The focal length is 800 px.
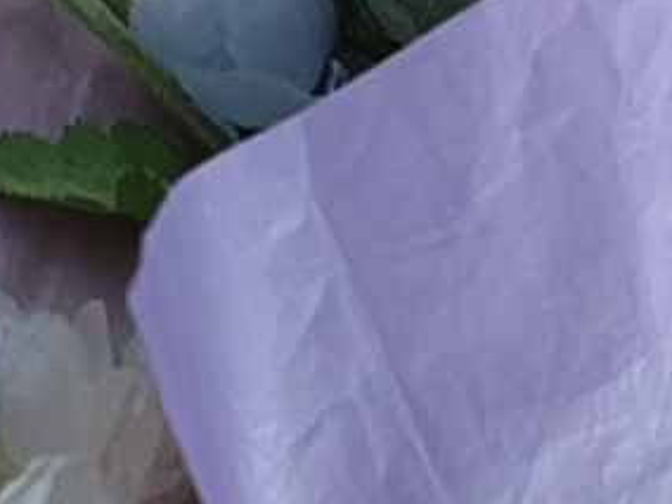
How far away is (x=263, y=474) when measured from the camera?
0.09 metres

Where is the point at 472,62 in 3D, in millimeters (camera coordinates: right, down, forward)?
(19, -26, 108)

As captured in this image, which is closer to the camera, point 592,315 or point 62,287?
point 592,315

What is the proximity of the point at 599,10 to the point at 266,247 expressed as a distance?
0.06 m

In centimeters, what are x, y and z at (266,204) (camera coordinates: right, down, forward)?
(-0.9, -0.6, 9.9)

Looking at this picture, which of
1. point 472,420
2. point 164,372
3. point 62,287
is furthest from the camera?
point 62,287

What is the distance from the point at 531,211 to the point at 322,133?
1.26 inches

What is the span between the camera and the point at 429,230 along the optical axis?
4.22 inches

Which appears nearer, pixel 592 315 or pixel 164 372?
pixel 164 372

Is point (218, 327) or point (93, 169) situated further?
point (93, 169)

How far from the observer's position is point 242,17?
150 mm

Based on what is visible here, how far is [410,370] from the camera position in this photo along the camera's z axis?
10.5 cm

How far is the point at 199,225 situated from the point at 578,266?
55mm

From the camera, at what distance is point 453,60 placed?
0.352 feet

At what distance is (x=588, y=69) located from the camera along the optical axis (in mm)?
112

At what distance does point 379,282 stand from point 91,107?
9.6 cm

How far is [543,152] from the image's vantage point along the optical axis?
111 millimetres

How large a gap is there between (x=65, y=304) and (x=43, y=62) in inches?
2.27

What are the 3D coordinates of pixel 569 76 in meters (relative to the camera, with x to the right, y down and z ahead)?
(0.034, -0.025, 0.112)

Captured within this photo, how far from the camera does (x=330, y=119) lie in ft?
0.34

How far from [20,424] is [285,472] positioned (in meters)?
0.03

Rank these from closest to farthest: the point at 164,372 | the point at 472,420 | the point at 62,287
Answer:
the point at 164,372 < the point at 472,420 < the point at 62,287

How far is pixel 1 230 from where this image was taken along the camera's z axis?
145 mm
